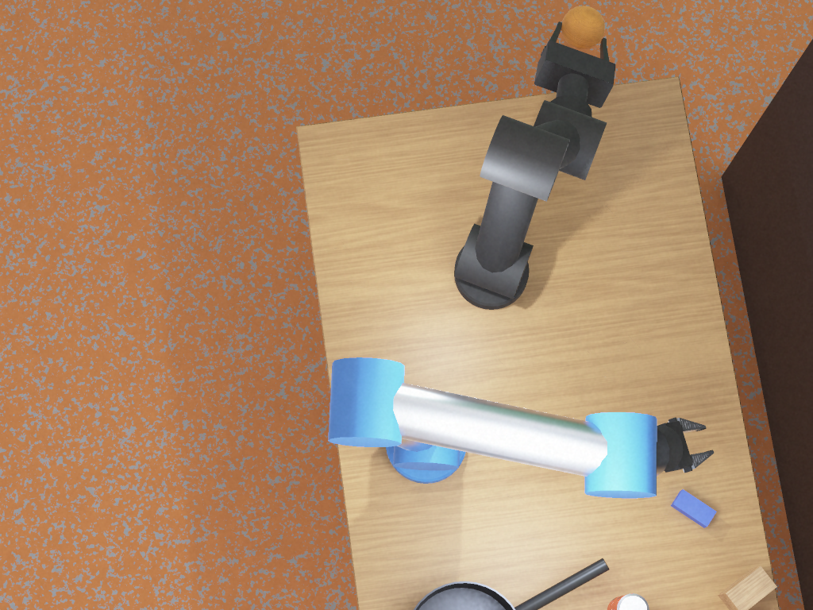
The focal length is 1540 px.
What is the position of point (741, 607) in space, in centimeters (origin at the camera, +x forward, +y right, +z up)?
(257.5, 56.2, -50.6)

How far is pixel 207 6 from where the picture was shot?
368.9 cm

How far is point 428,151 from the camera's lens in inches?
111.17

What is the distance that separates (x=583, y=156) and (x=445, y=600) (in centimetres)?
79.2

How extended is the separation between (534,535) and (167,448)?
1.094 metres

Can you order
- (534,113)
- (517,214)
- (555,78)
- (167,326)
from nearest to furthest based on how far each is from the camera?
(517,214), (555,78), (534,113), (167,326)

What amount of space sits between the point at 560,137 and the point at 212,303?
1390 mm

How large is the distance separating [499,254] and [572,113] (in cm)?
26.2

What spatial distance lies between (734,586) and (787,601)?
0.865 metres

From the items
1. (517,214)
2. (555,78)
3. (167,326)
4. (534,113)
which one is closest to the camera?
(517,214)

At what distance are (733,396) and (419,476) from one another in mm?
576

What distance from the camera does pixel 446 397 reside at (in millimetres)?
2290

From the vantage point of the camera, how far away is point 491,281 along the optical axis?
2646mm

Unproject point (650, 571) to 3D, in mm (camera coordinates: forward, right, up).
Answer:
(2655, 422, -460)

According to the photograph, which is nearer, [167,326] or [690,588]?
[690,588]

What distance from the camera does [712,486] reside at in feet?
8.818

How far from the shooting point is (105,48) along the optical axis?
3.665m

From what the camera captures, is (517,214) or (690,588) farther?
(690,588)

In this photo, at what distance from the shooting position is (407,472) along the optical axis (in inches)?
104.62

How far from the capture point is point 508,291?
104.26 inches

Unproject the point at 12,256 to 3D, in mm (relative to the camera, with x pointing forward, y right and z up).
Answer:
(3551, -911, 113)

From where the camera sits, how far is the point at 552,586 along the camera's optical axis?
2528mm
